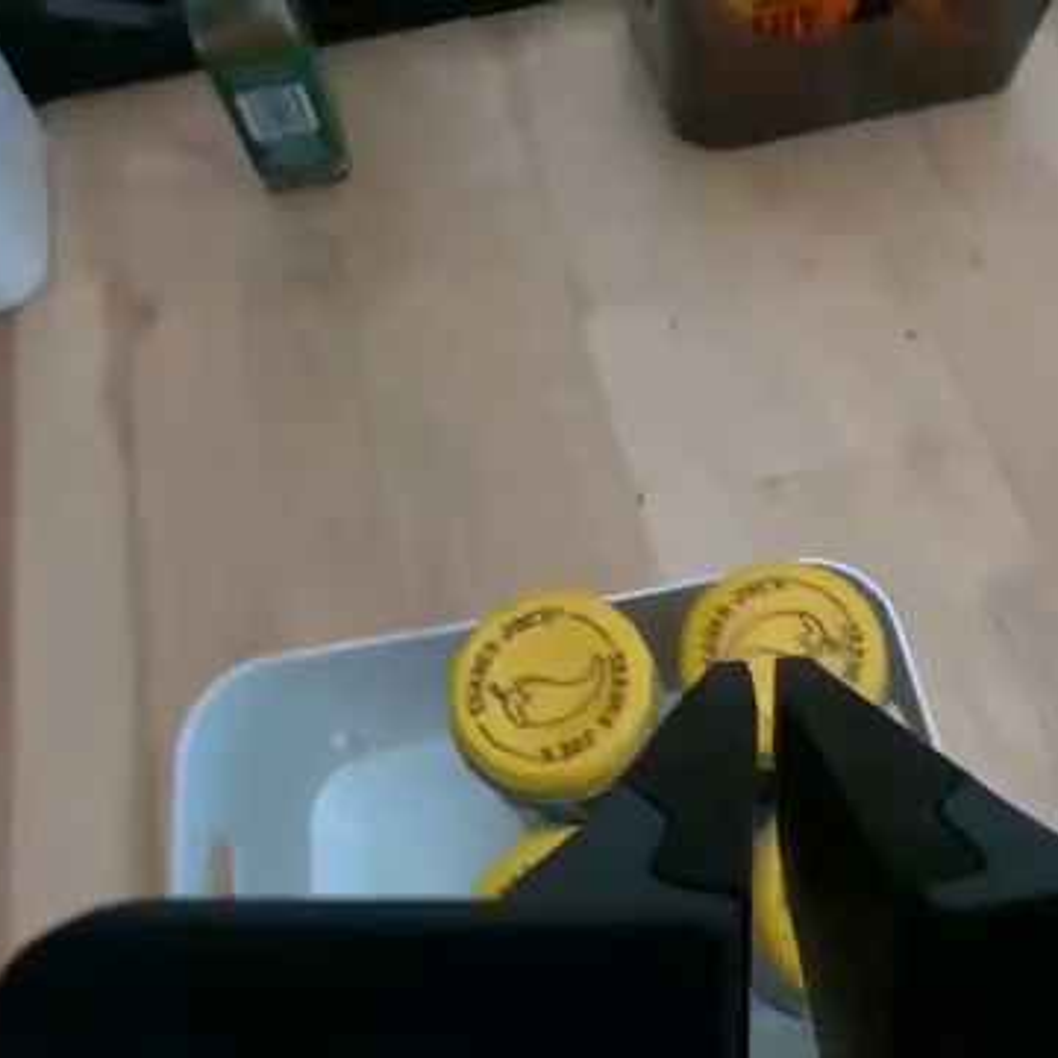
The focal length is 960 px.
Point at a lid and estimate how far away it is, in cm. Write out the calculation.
Pixel: (551, 674)
Edge pixels: (552, 595), (552, 800)
Apparent span = 800 − 595 = 205 px
True span ≈ 4.9 cm
Depth = focal length × true span ÷ apparent span = 960 × 4.9 ÷ 205 = 22.9 cm
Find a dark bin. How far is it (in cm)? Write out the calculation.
Pixel: (753, 86)
Edge pixels: (653, 74), (1012, 74)
Apparent span = 1012 − 653 = 359 px
True span ≈ 17.4 cm
Depth = focal length × true span ÷ apparent span = 960 × 17.4 ÷ 359 = 46.5 cm
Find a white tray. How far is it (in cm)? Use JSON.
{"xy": [327, 792], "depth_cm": 31.7}
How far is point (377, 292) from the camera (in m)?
0.42
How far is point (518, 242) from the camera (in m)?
0.43
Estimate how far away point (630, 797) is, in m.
0.07
